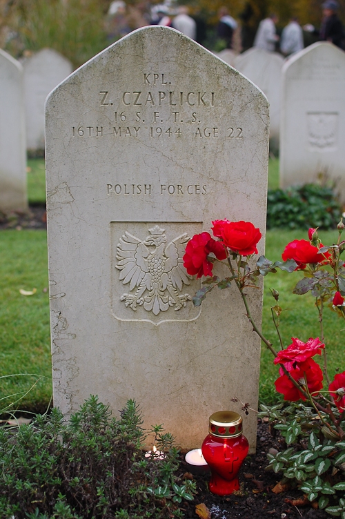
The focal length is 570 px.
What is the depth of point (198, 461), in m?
2.494
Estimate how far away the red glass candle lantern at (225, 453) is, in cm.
231.2
